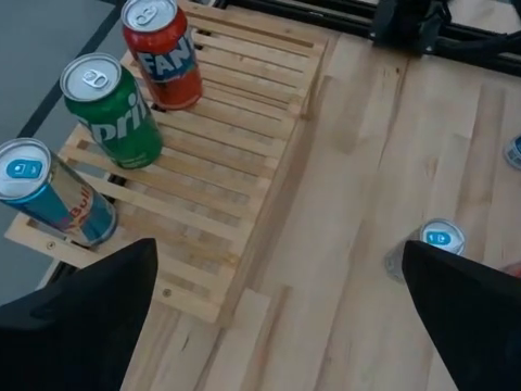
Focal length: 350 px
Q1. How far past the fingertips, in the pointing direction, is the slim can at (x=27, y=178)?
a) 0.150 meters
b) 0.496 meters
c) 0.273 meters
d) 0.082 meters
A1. a)

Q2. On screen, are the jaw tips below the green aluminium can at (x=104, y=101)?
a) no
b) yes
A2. b)

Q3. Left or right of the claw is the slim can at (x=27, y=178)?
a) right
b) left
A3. b)

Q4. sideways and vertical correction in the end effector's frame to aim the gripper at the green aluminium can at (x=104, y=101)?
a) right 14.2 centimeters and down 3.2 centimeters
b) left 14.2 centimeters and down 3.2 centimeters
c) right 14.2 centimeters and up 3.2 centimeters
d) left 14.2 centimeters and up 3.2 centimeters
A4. d)

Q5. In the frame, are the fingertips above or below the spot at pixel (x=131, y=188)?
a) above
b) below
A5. b)

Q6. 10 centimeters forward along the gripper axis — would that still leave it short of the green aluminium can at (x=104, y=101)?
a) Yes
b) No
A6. a)

